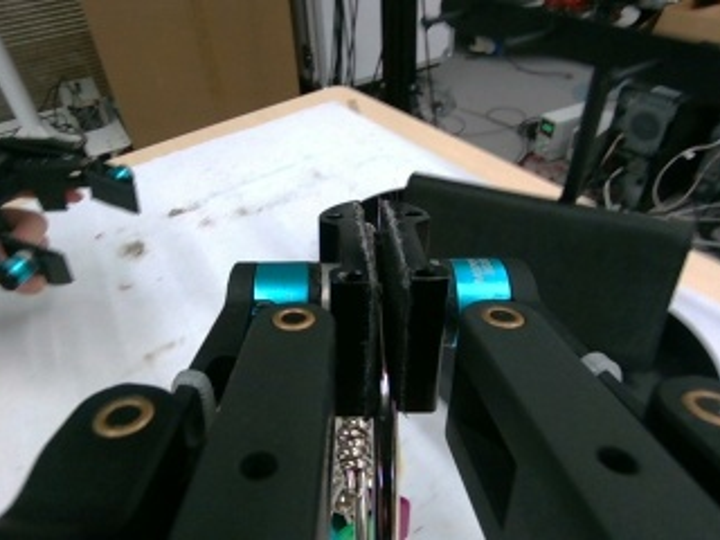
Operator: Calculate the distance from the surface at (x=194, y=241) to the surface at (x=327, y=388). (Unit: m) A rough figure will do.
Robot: 0.43m
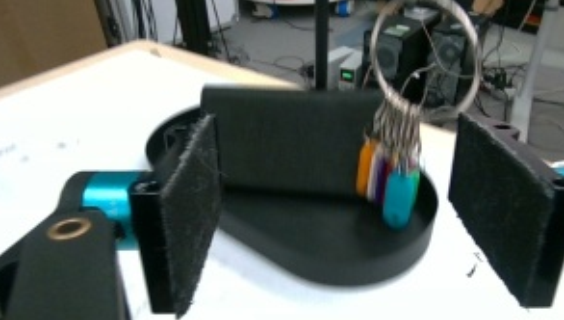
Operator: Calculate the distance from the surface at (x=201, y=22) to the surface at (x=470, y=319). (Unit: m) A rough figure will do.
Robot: 1.39m
